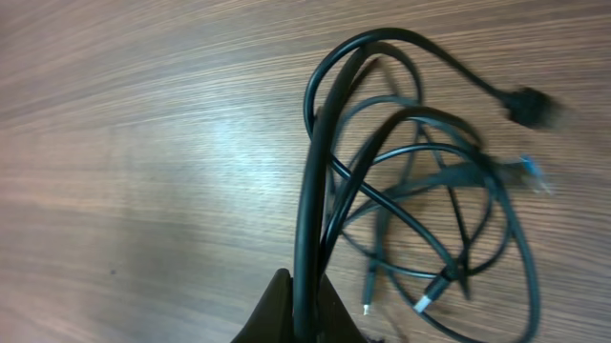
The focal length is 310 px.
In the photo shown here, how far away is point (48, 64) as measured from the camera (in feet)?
1.42

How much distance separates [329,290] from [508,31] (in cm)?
20.9

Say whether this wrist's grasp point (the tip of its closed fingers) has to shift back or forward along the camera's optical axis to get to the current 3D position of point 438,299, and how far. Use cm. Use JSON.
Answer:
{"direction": "forward", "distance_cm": 10.5}

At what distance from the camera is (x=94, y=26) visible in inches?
15.45

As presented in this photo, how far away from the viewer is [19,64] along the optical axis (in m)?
0.47

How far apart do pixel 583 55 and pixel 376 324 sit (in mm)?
211

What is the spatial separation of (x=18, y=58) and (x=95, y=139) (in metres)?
0.25

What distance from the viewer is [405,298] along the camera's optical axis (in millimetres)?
209

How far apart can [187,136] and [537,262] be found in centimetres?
29.5

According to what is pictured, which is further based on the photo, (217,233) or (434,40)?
(217,233)

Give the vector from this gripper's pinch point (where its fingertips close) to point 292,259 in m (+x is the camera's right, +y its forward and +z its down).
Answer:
(-0.007, 0.152, 0.036)

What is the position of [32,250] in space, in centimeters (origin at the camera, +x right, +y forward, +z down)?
(-36.2, 41.2, 10.7)

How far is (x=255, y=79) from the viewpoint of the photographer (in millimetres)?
277

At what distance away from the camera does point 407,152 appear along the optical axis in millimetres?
214

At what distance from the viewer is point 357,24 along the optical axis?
240 mm

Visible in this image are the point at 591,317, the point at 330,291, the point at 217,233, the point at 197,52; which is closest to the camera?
the point at 330,291

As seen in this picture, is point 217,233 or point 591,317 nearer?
point 591,317

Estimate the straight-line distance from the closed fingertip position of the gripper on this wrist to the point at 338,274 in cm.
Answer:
14.4

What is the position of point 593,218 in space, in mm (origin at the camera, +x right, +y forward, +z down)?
(162, 171, 27)

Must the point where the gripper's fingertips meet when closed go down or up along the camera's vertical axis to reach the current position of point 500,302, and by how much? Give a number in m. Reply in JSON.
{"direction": "down", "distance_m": 0.045}

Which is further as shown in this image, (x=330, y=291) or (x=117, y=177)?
(x=117, y=177)

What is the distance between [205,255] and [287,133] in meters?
0.14

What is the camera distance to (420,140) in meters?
0.21

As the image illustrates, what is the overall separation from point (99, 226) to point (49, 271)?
0.12 metres

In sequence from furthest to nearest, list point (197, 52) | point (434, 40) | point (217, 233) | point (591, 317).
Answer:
point (197, 52) → point (217, 233) → point (434, 40) → point (591, 317)

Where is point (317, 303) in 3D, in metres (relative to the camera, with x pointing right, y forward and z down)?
(0.003, 0.069, 0.030)

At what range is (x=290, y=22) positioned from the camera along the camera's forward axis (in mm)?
266
